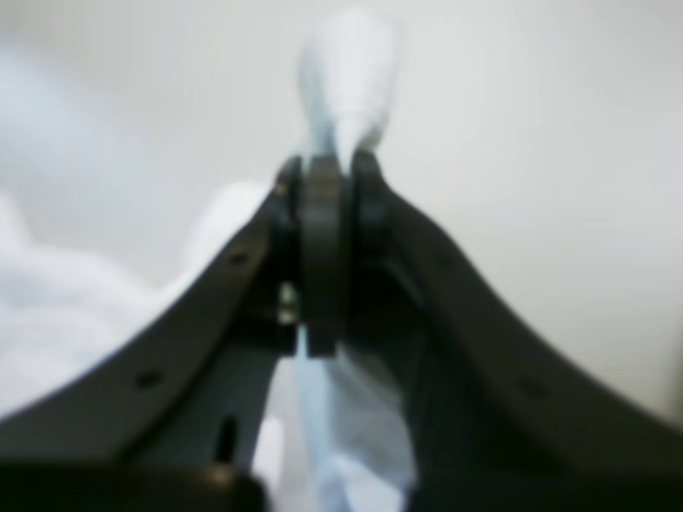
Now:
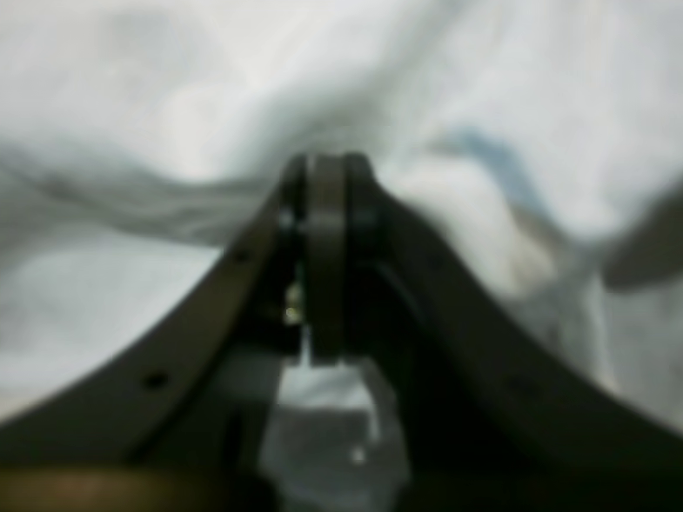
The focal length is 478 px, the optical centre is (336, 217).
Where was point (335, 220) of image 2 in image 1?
moved
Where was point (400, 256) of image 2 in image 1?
on the gripper
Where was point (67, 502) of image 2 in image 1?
on the gripper
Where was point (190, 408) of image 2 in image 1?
on the gripper
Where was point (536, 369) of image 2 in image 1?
on the gripper
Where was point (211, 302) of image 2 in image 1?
on the gripper
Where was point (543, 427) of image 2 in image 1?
on the gripper
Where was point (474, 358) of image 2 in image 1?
on the gripper
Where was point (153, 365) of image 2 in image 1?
on the gripper
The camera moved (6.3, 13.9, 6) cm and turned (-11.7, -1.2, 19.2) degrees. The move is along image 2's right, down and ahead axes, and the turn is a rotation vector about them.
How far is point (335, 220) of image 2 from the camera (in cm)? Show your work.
In image 1: it moved, so can't triangulate
Depth ~ 9.3 cm
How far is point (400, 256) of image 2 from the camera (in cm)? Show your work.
In image 1: it moves with the camera, so can't triangulate
Depth ~ 8.3 cm
